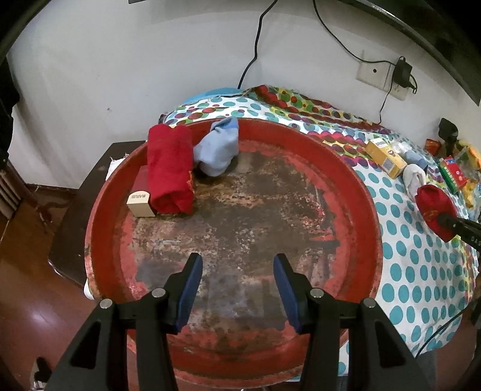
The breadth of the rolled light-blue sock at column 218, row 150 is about 4.6 cm.
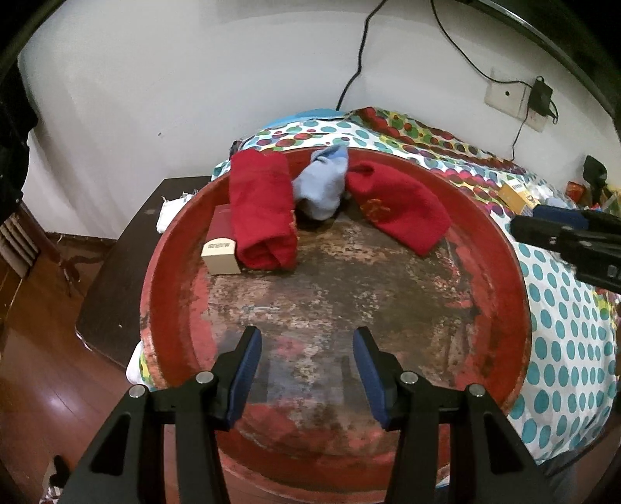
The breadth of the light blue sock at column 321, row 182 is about 4.4 cm.
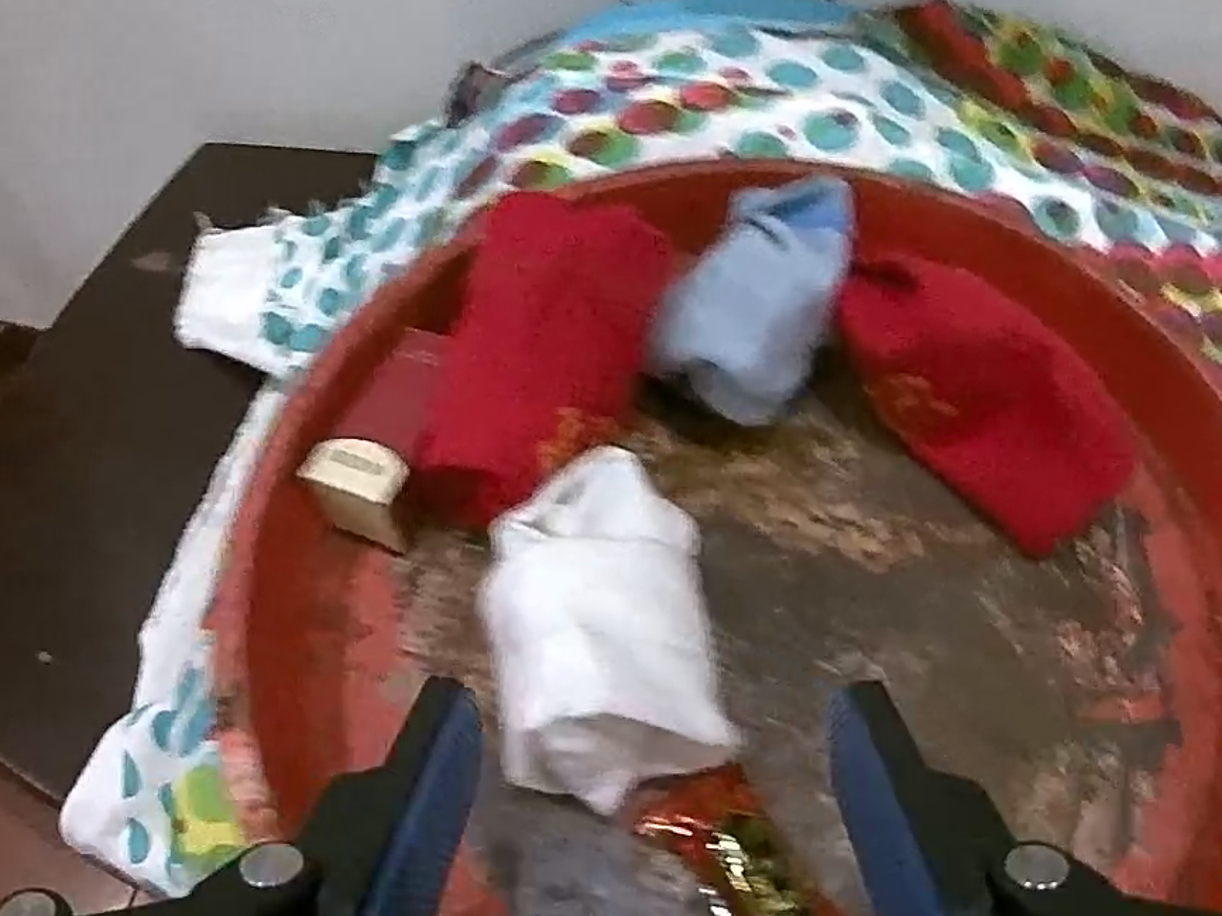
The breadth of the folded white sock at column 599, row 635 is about 5.3 cm.
